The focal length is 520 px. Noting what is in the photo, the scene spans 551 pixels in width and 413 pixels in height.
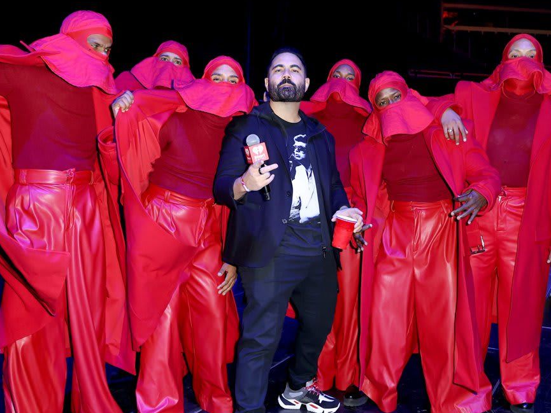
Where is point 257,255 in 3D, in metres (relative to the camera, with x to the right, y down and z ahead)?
(-0.08, 0.23, 2.42)

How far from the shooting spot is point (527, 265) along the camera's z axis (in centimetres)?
283

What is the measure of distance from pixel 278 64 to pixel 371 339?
1.57 meters

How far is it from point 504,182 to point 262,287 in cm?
151

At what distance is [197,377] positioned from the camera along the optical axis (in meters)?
2.91

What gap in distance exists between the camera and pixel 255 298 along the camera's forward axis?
2478 millimetres

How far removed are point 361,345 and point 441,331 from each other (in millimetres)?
442

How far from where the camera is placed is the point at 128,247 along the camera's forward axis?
100 inches

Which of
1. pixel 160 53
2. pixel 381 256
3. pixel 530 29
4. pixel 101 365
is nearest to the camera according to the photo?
pixel 101 365

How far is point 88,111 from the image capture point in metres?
2.52

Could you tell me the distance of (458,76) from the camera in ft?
60.6

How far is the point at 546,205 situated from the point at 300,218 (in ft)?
4.58

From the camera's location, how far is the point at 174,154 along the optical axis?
8.89ft

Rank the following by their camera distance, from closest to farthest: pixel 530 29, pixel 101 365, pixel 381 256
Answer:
pixel 101 365, pixel 381 256, pixel 530 29

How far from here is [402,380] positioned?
334 centimetres

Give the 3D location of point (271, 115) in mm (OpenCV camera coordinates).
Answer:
(-22, -445, 2535)

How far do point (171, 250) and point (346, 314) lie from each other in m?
1.16

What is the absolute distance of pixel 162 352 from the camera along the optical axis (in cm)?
259

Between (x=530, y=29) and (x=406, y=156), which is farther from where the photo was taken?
(x=530, y=29)

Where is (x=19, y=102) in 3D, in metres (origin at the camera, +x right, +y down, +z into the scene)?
(-1.17, -0.48, 2.36)

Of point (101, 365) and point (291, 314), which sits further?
point (291, 314)

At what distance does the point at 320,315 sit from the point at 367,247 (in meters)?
0.48

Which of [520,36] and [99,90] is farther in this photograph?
[520,36]
